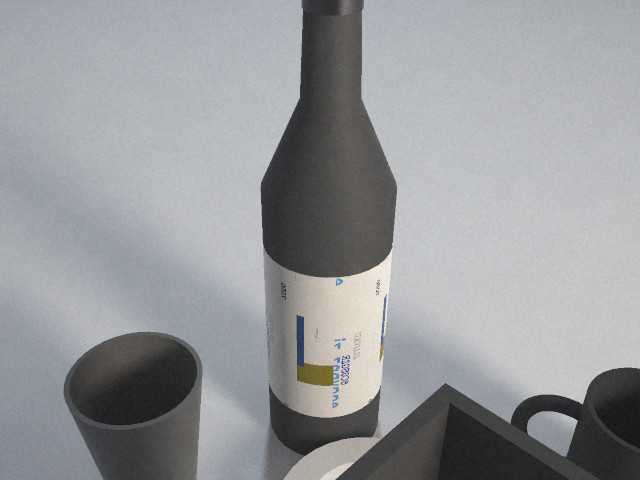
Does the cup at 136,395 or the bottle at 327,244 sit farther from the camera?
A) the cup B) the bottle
A)
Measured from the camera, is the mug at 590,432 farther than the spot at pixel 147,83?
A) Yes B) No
B)
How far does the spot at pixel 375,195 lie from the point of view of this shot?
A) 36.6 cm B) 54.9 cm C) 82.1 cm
A)
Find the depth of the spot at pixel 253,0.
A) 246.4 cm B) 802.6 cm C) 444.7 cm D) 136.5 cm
D)
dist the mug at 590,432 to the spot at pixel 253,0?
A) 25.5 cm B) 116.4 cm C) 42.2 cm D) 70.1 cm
B)
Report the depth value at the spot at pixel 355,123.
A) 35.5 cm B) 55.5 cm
A)
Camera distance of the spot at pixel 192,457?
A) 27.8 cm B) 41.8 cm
B)
